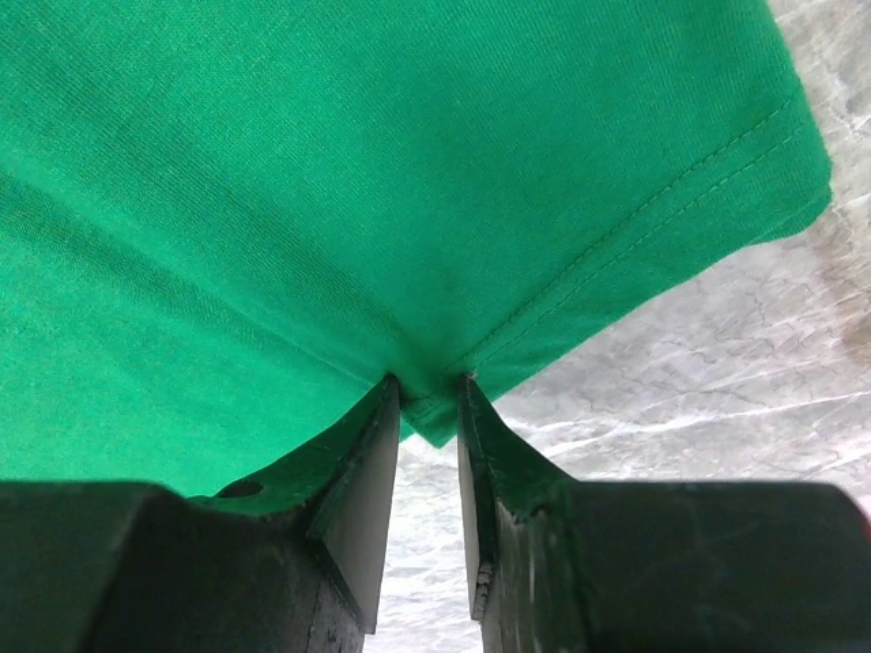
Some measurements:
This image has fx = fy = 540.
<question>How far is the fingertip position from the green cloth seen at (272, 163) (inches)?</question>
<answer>It measures 2.9 inches.</answer>
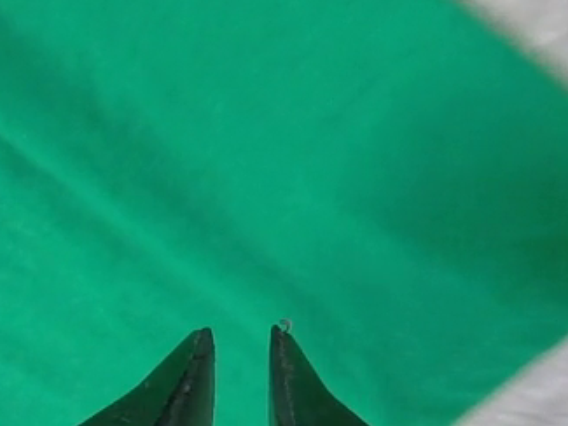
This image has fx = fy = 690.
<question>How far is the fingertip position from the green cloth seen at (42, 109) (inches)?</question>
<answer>It measures 3.6 inches.</answer>
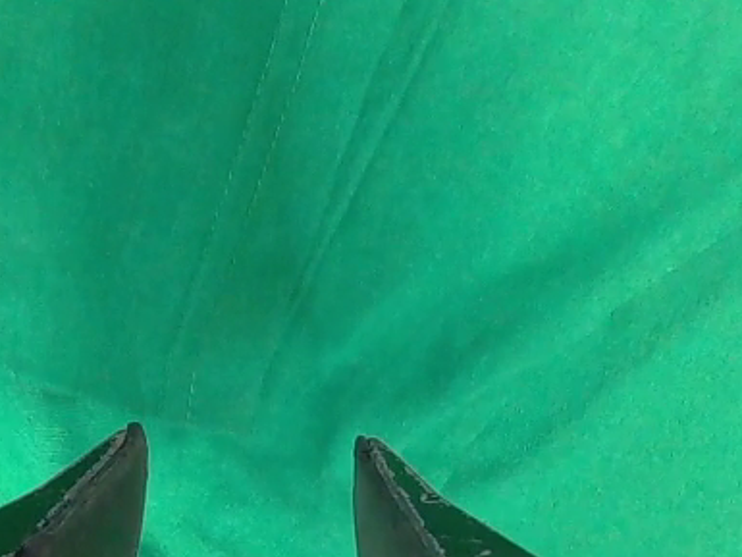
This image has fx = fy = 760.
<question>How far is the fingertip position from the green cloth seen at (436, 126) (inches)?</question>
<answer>It measures 2.9 inches.</answer>
